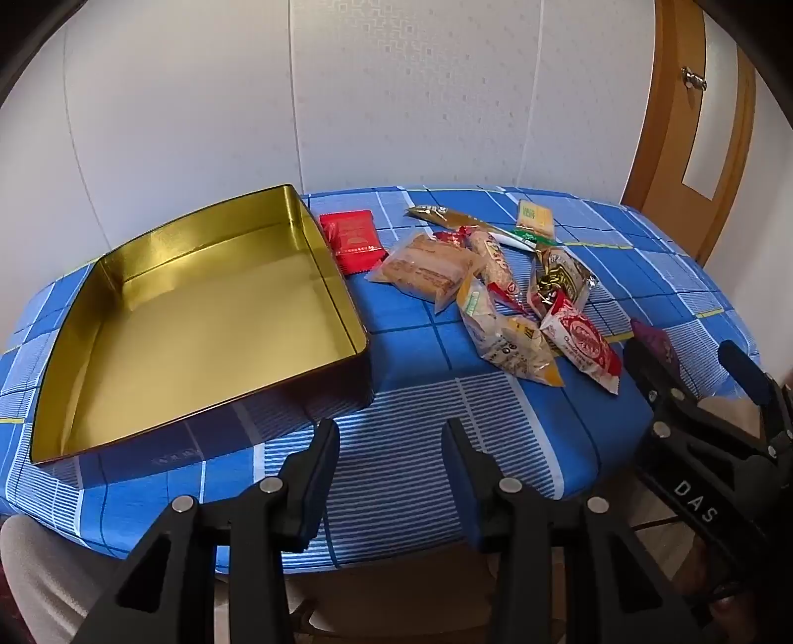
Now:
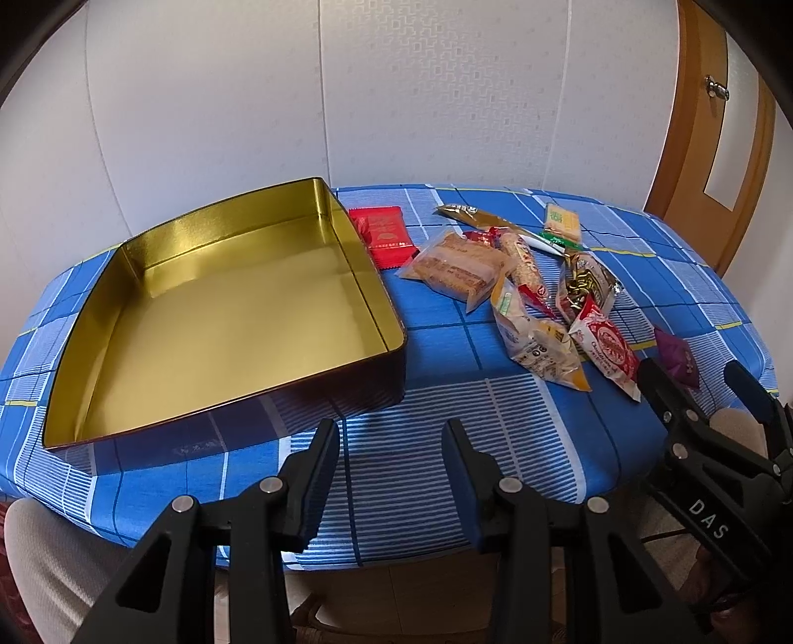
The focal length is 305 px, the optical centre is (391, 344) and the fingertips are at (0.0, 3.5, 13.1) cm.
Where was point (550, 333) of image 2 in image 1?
[520, 330]
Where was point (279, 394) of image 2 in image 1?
[252, 401]
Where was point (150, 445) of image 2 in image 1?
[132, 456]
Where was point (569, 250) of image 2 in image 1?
[541, 246]
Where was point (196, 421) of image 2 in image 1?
[174, 430]
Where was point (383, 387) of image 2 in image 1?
[352, 391]
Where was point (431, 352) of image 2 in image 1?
[401, 354]
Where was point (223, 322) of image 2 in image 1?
[201, 332]
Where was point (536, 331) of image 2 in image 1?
[504, 329]
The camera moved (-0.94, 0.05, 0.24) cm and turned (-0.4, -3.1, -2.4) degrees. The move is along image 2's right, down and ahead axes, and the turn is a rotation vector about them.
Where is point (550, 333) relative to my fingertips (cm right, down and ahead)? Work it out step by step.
Match in image 1: (520, 330)
Lens distortion: too large to triangulate
Estimated depth ≈ 18.1 cm
Right of the camera ≈ 10.5 cm
Down from the camera ≈ -0.7 cm
From the fingertips = (right, down, depth) - fingertips = (10.5, -0.7, 18.1) - (0.0, 3.5, 13.1) = (10.5, -4.2, 5.0) cm
Would the fingertips close on that exact spot? no
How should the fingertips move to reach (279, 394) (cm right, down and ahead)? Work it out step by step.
Match in image 1: (252, 401)
Lens distortion: too large to triangulate
Estimated depth ≈ 13.5 cm
Right of the camera ≈ -5.3 cm
Down from the camera ≈ 2.4 cm
From the fingertips = (right, down, depth) - fingertips = (-5.3, 2.4, 13.5) - (0.0, 3.5, 13.1) = (-5.3, -1.1, 0.4) cm
Would the fingertips close on that exact spot? no
